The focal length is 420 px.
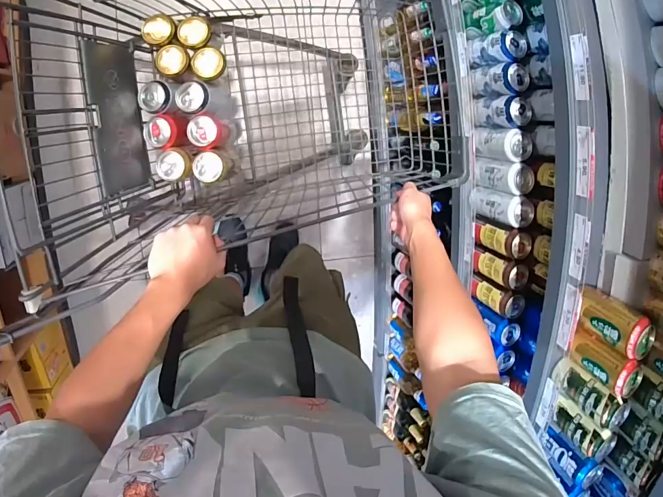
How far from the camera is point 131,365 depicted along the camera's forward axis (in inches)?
15.55

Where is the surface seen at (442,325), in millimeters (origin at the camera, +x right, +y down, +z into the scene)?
(127, 85, 453)

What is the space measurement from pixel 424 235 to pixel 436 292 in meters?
0.111

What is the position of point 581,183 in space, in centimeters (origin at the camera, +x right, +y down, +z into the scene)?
(39.6, -10.3, 56.2)

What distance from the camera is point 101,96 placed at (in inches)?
21.52

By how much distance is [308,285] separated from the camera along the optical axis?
74.2cm

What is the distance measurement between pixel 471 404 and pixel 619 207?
466 mm

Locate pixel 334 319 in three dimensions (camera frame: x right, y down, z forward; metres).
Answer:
(0.006, 0.119, 0.695)

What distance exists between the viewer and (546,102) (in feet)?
2.379

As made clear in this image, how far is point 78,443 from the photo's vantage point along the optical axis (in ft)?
0.941

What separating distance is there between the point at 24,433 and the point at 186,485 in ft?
0.567

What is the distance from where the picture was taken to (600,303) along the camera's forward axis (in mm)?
564

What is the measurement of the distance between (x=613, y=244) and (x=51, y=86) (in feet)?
5.033

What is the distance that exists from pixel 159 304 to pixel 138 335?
50mm

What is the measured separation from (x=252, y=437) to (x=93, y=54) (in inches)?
23.34

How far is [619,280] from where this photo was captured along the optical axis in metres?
0.567

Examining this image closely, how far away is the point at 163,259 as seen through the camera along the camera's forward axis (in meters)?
0.507

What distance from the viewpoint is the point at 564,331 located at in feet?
2.058
